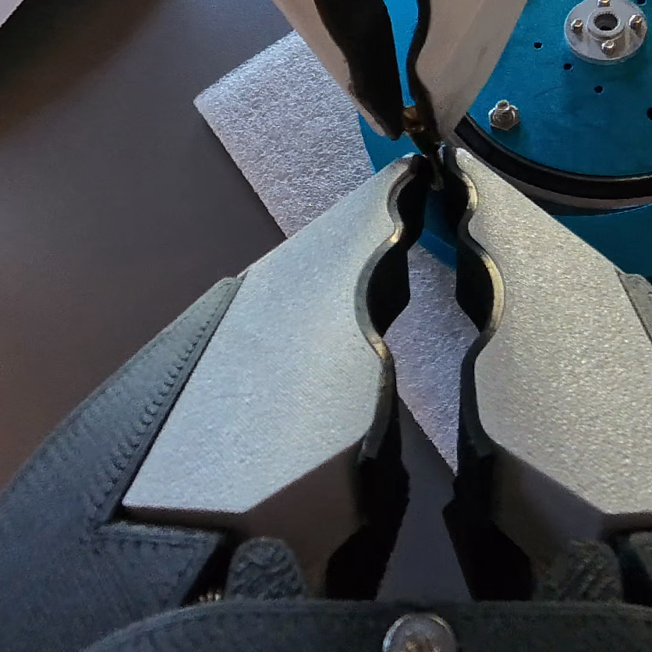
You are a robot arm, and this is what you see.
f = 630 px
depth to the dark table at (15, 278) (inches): 8.2
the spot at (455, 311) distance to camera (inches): 6.2
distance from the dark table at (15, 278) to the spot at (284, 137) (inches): 3.5
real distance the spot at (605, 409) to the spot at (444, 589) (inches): 3.3
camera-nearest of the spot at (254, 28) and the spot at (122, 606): spot at (122, 606)
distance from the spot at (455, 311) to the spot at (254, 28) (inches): 4.9
